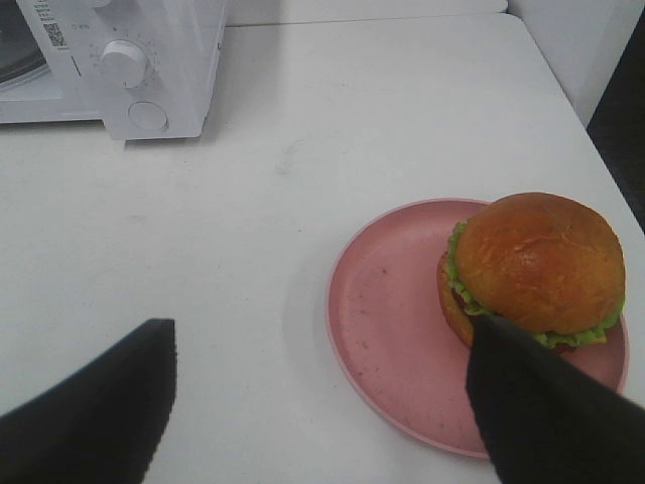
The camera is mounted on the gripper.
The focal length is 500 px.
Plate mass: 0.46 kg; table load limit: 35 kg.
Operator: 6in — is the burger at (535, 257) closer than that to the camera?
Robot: no
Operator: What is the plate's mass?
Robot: The plate's mass is 0.46 kg.
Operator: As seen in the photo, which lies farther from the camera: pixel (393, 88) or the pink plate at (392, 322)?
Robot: pixel (393, 88)
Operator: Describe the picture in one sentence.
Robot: A burger sits on a pink plate on a white table, with part of a white appliance with knobs at the upper left and dark gripper fingers at the bottom.
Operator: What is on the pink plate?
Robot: A burger is on the pink plate.
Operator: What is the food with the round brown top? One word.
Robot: Burger
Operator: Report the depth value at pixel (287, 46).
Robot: 25.5in
